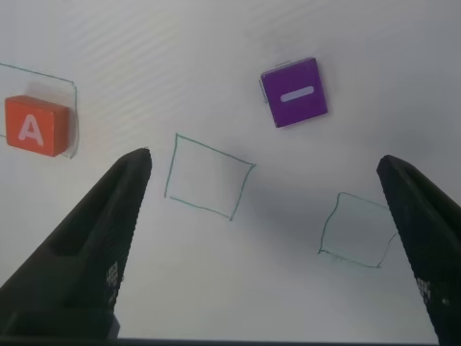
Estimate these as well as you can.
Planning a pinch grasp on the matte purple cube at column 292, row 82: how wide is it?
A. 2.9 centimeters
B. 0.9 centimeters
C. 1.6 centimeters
A
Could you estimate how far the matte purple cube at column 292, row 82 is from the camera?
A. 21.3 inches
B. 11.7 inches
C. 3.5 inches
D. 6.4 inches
D
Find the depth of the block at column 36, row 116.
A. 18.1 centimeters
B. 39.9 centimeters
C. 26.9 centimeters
A
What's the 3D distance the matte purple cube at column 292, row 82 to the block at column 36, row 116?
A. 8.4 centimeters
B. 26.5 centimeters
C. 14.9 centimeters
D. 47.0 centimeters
C
